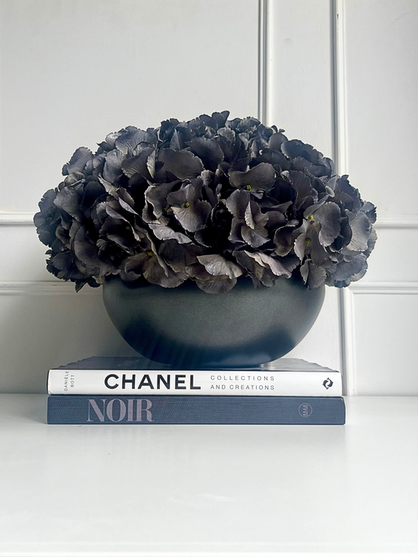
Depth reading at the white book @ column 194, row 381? 28.9 in
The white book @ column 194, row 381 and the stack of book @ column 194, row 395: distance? 0.6 in
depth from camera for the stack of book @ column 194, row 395 28.9 in
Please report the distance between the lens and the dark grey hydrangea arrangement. 28.1 in
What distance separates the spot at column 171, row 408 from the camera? 28.8 in
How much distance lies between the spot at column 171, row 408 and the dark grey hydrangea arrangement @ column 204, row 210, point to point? 7.7 in
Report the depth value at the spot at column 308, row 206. 28.6 in
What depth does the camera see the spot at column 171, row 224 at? 28.4 in
